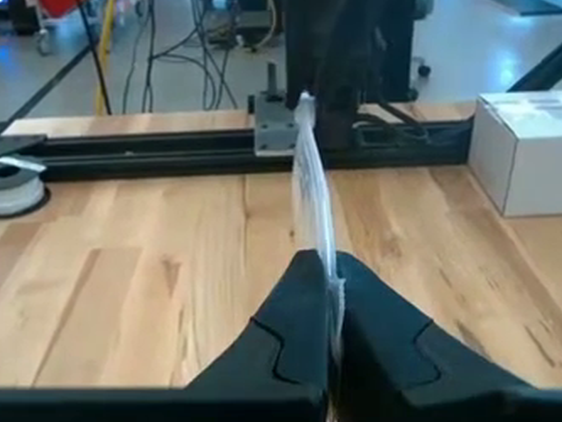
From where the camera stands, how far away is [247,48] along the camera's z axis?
11.719 feet

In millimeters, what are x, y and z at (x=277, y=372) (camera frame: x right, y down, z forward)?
(0, 18, 62)

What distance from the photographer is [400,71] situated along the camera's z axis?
0.926m

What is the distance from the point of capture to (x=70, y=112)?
109.07 inches

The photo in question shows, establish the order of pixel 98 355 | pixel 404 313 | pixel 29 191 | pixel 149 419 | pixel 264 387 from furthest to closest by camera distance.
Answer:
pixel 29 191 > pixel 98 355 > pixel 404 313 > pixel 264 387 > pixel 149 419

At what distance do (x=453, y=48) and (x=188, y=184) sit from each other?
3310 mm

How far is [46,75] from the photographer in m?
3.378

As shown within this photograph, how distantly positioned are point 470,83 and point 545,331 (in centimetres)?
277.6

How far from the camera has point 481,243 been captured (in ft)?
1.498

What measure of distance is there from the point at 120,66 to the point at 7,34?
5.755 ft

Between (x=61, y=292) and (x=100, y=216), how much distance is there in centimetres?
10.7

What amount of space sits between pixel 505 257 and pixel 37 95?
3.065m

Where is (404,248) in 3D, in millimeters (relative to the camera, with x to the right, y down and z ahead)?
(101, 31, 455)

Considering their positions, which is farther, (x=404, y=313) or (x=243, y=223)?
(x=243, y=223)

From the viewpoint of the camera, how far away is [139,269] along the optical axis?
43.9cm

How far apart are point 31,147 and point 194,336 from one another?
1.122 ft

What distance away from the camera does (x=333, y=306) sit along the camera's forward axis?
3.35 inches

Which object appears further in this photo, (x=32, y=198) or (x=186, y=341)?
(x=32, y=198)

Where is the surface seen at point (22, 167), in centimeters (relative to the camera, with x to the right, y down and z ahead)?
(-25.3, -4.2, 52.9)

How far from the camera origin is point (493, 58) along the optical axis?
10.710 feet

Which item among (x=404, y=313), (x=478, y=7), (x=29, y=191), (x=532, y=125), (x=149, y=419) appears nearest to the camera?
(x=149, y=419)

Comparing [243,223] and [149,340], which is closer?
[149,340]

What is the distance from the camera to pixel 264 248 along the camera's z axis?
45.9 centimetres
